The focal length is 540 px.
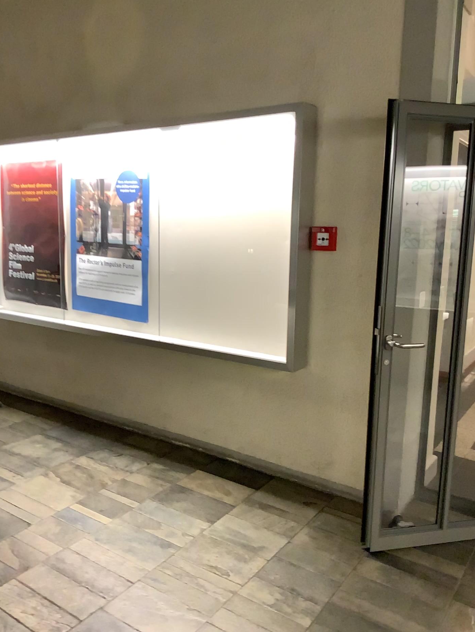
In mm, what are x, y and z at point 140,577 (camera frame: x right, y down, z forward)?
(-437, 1174, 2441)

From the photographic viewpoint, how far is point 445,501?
9.05ft

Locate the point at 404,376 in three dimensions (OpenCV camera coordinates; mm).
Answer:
(905, 329, 2929)

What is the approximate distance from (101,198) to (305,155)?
1.68 meters

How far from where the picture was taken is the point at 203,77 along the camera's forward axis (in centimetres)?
338

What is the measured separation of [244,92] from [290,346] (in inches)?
61.2

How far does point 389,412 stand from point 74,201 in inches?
110

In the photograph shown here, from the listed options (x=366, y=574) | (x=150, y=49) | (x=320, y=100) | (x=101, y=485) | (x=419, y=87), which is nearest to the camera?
(x=366, y=574)

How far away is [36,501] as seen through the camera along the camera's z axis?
3086 mm

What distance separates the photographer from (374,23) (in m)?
2.75

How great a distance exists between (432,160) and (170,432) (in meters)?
2.50

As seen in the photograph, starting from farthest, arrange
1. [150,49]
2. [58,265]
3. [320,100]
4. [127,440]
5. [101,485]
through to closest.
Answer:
[58,265] → [127,440] → [150,49] → [101,485] → [320,100]

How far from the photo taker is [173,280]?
145 inches

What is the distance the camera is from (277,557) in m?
2.59

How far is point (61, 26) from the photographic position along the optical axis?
13.3ft

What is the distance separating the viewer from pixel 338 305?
306cm

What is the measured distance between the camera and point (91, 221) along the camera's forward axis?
4.05m

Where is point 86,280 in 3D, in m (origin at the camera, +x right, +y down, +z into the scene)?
(-1.17, -0.28, 4.16)

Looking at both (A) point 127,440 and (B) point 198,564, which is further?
(A) point 127,440

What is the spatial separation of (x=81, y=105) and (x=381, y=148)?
7.93 ft

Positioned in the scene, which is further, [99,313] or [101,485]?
[99,313]

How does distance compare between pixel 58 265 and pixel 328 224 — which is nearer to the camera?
pixel 328 224

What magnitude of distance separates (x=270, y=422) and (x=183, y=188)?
1.62 metres
